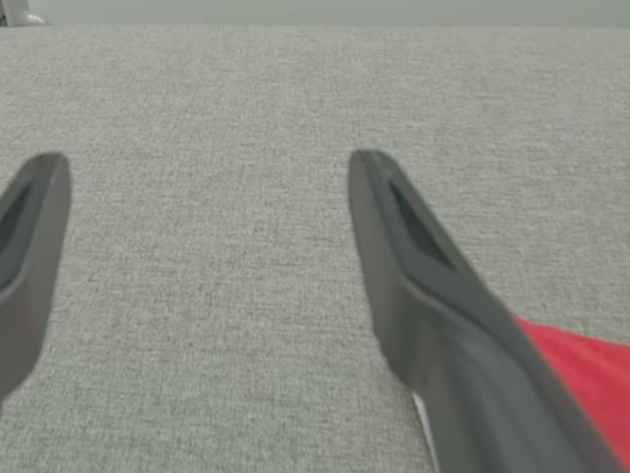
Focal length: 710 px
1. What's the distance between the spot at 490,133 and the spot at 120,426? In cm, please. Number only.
20.7
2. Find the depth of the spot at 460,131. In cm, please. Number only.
33.1
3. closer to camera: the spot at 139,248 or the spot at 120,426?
spot at 120,426
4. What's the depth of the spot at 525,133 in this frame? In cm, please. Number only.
33.3
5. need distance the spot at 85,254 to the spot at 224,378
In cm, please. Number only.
7.7
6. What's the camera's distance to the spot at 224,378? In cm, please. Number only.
23.3
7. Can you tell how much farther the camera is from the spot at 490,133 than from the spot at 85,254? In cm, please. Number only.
6.5
